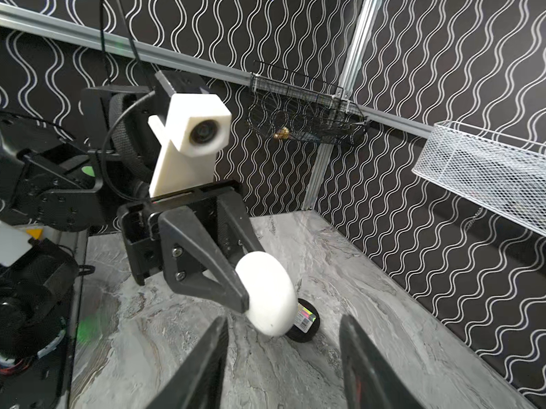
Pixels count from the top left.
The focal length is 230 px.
Operator: Any idea how wide the white charging case is? In inches, please.
Robot: 1.1
Operator: Quick one: depth of the white charging case? In inches, please.
Robot: 5.3
